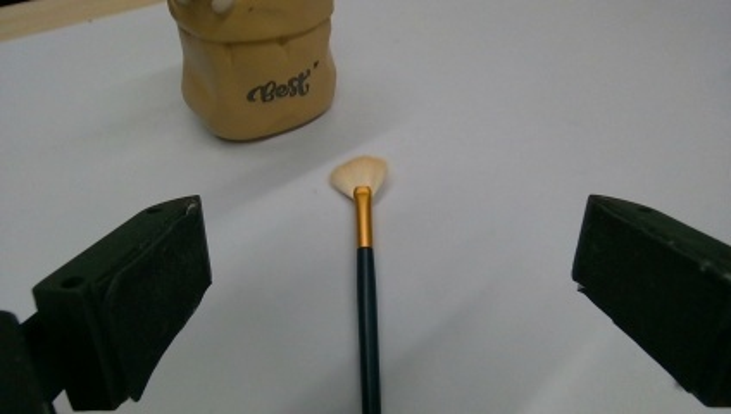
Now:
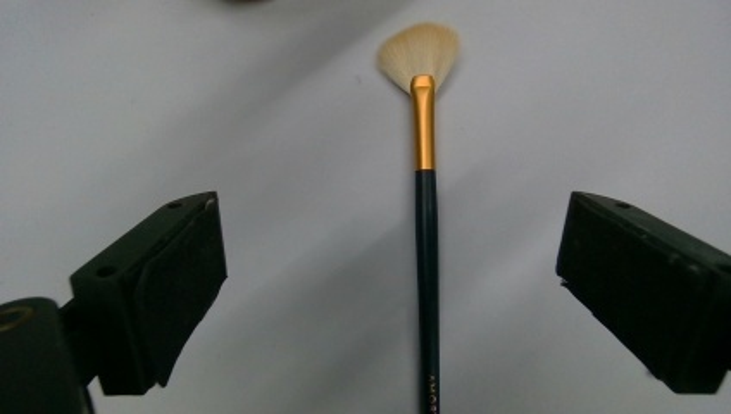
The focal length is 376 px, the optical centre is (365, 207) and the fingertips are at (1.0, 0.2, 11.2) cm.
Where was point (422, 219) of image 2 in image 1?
[364, 279]
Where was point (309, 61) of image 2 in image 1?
[278, 178]
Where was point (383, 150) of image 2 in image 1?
[331, 236]
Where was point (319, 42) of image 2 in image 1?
[287, 167]
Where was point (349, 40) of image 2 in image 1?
[309, 166]
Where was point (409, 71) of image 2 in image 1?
[352, 184]
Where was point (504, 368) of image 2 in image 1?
out of view
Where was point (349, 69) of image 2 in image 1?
[308, 184]
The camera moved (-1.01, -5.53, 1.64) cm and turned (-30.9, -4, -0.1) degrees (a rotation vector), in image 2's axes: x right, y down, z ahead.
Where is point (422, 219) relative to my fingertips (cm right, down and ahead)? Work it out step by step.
In image 1: (364, 279)
Lens distortion: small
Without the rotation = (364, 279) rotated by (30.9, 4, 0.1) degrees = (392, 70)
Parallax in y = 70 - 219 = -149 px
Pixels from centre = 70 - 207 = -137 px
Depth = (focal length × move down - pixels from centre × move ahead) / parallax = (376 × (-5.53) - (-137) × 1.64) / (-149) = (-2079.28 - (-224.68)) / (-149) = -1854.6 / (-149) = 12.4 cm
Right of the camera = (x - centre x) × depth / focal length = (422 - 365) × 12.4 / 376 = 1.9 cm
Down from the camera = (y - centre y) × depth / focal length = (219 - 207) × 12.4 / 376 = 0.4 cm
Offset = (right, down, depth) - fingertips = (1.9, 0.4, 12.4) - (1.0, 0.2, 11.2) = (0.9, 0.2, 1.2) cm
Between the fingers? maybe
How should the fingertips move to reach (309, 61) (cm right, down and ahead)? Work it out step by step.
In image 1: (278, 178)
Lens distortion: small
Without the rotation = (278, 178) rotated by (30.9, 4, 0.1) degrees = (290, -57)
Parallax in y = -57 - 61 = -118 px
Pixels from centre = -57 - 207 = -264 px
Depth = (focal length × move down - pixels from centre × move ahead) / parallax = (376 × (-5.53) - (-264) × 1.64) / (-118) = (-2079.28 - (-432.96)) / (-118) = -1646.32 / (-118) = 14.0 cm
Right of the camera = (x - centre x) × depth / focal length = (309 - 365) × 14.0 / 376 = -2.1 cm
Down from the camera = (y - centre y) × depth / focal length = (61 - 207) × 14.0 / 376 = -5.4 cm
Offset = (right, down, depth) - fingertips = (-2.1, -5.4, 14.0) - (1.0, 0.2, 11.2) = (-3.1, -5.6, 2.8) cm
Between the fingers? no
